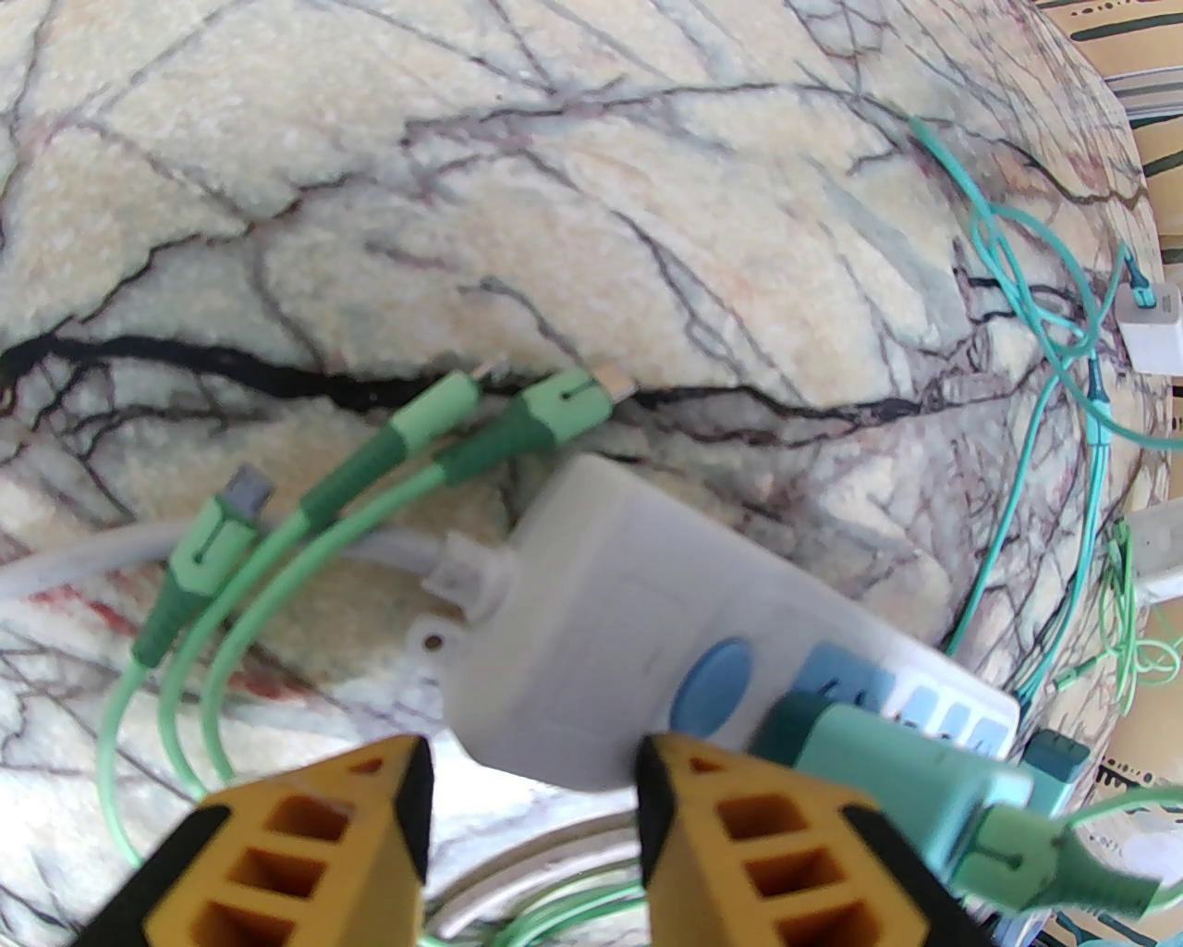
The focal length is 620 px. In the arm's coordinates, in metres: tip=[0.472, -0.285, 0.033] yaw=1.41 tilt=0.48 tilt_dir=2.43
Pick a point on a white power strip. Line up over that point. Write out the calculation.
White power strip: pixel (628, 620)
Going straight down, the gripper lands at: (506, 740)
Gap right in the picture ≈ 0.016 m
Gap up in the picture ≈ 0.022 m
Picture right, in the arm's axes = (cos(yaw), sin(yaw)) = (cos(1.41), sin(1.41)) = (0.160, 0.987)
Picture up, in the arm's axes = (-sin(yaw), cos(yaw)) = (-0.987, 0.160)
Move = gap right · picture right + gap up · picture up = 0.016 · (0.160, 0.987) + 0.022 · (-0.987, 0.160) = (-0.019, 0.019) m
Target = tip + move = (0.472, -0.285) + (-0.019, 0.019) = (0.453, -0.266) m
Distance to move = √((-0.019)² + 0.019²) = 0.027 m
Lined up already (within 0.02 m)? 0.027 ≥ 0.02, so no
